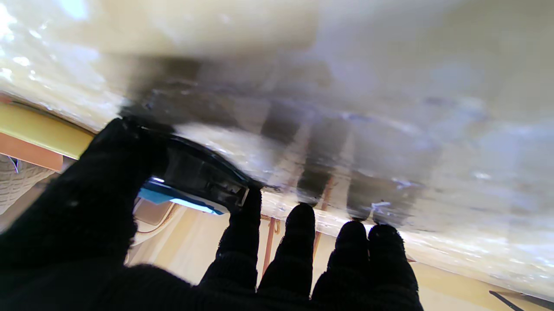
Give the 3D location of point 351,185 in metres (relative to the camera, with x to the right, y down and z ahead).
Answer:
(0.029, 0.010, 0.089)

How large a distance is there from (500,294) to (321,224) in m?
0.322

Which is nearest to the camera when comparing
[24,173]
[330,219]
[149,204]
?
[330,219]

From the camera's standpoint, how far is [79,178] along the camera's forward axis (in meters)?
0.060

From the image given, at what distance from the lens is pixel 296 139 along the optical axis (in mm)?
64

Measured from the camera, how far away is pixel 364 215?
13.8cm

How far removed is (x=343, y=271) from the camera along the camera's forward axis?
0.104 m

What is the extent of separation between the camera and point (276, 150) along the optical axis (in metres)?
0.079

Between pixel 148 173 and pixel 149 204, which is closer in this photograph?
pixel 148 173

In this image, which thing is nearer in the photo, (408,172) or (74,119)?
(408,172)

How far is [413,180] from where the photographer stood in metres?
0.066

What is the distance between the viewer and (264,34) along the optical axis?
0.108 ft

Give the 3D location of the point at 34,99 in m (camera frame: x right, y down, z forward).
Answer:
(-0.128, -0.032, 0.124)

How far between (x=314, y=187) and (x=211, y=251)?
1.586 feet

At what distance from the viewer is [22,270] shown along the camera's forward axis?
4.5 centimetres

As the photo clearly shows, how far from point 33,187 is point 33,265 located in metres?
0.953

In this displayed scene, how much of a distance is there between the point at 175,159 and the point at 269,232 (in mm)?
463

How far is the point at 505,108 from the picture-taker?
0.032 meters

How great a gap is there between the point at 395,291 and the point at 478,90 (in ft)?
0.301

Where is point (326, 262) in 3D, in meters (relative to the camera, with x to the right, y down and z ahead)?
(0.101, 0.200, 0.458)

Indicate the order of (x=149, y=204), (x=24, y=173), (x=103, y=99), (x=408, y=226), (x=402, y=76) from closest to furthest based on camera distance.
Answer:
(x=402, y=76)
(x=103, y=99)
(x=408, y=226)
(x=149, y=204)
(x=24, y=173)

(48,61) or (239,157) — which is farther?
(239,157)

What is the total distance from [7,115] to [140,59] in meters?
0.149
